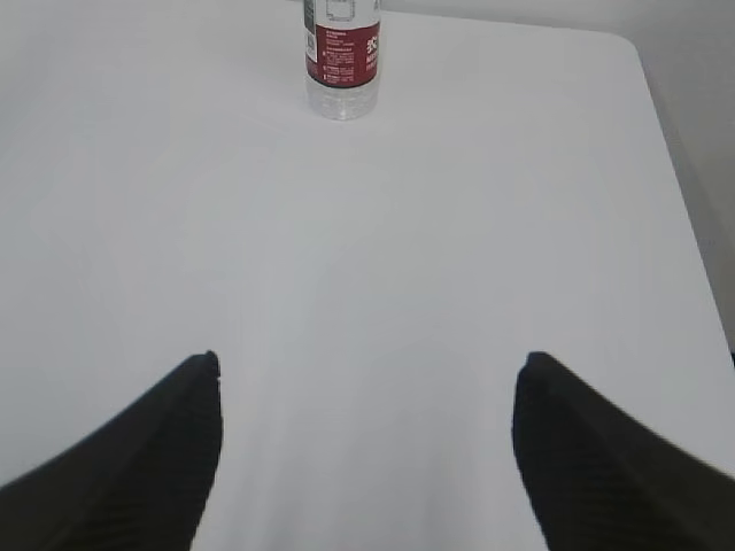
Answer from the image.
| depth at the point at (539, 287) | 40 cm. |
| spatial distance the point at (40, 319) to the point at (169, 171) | 15 cm. |
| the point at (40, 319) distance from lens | 36 cm. |
